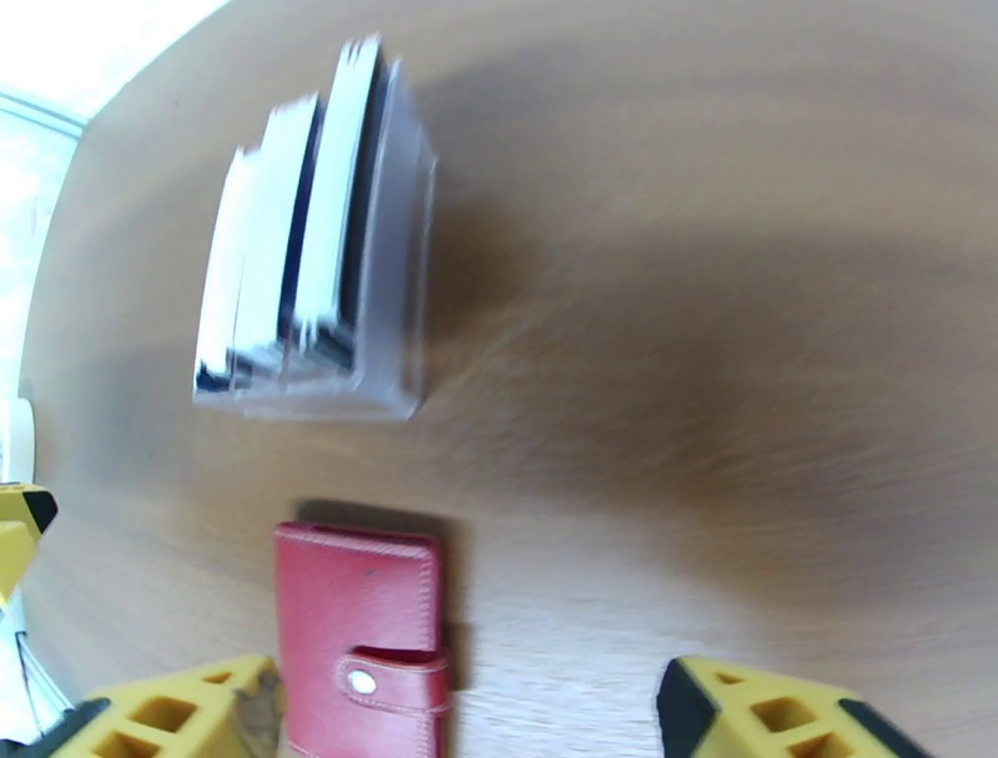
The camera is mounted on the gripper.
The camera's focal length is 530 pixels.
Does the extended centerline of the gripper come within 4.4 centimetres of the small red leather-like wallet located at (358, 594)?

no

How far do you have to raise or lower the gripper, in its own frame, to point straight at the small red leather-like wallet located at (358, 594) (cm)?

down by 5.9 centimetres

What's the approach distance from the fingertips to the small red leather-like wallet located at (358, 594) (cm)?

approx. 7.3 centimetres

